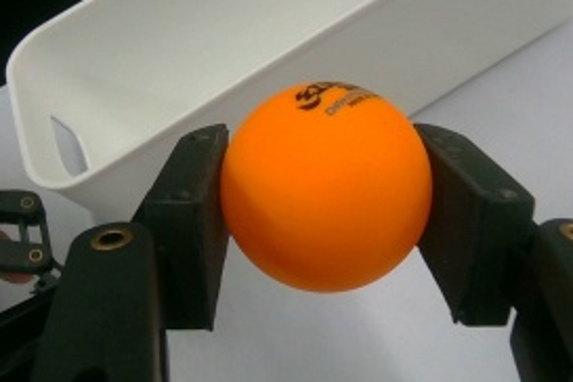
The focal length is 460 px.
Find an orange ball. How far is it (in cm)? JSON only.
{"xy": [326, 183], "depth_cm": 8.0}
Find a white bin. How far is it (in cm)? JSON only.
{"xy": [385, 5], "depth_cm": 17.0}
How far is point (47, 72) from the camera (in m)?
0.22
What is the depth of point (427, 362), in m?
0.19
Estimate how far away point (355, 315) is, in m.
0.21
